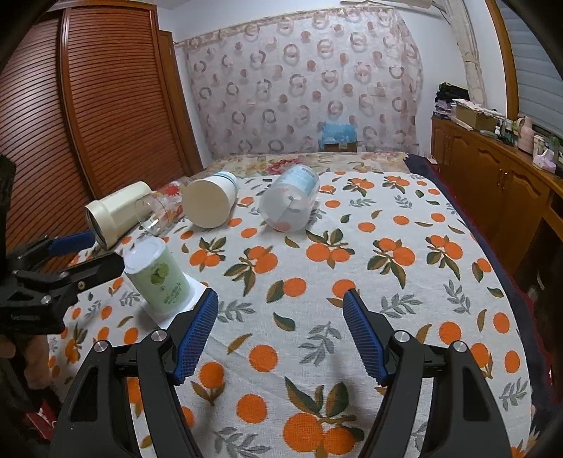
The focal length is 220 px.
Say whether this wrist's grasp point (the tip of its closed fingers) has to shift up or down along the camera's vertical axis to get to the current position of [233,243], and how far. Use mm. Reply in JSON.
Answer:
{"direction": "up", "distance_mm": 29}

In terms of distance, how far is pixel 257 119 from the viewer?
6.374 feet

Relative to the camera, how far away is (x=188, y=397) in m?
0.115

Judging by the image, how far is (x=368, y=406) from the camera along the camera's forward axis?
0.313ft

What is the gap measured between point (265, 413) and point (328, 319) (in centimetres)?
8.4

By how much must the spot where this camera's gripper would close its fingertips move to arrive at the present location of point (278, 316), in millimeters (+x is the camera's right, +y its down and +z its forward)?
(-3, 27, 37)

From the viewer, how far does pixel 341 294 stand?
6.80 inches

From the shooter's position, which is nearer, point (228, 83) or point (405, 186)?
point (405, 186)

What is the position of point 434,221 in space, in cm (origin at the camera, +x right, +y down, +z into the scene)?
(19.3, -1.9, 22.4)

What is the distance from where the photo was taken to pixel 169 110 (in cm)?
108.5

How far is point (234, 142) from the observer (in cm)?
214.1

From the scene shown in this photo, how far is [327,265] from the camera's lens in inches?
7.95

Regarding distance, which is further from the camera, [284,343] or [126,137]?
[126,137]

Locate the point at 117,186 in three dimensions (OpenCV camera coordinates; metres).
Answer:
(-0.791, -0.244, 0.816)

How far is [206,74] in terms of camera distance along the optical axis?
1.679 m

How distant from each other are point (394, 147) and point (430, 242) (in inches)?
79.84

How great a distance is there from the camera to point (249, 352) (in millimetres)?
143

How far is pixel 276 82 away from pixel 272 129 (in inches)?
19.77

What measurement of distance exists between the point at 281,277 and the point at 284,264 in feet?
0.054

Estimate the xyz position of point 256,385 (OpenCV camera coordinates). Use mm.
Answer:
(-16, 100, 121)

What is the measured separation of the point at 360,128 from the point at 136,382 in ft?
7.247

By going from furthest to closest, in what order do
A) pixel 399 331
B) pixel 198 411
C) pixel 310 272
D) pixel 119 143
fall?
1. pixel 119 143
2. pixel 310 272
3. pixel 198 411
4. pixel 399 331

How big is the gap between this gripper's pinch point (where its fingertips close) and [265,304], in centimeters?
5.4

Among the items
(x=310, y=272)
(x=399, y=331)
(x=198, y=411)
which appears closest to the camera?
(x=399, y=331)

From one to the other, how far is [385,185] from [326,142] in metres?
1.715

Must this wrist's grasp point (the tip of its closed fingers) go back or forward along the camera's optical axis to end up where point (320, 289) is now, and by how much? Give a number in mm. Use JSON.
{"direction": "forward", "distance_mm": 52}

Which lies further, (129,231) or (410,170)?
(410,170)
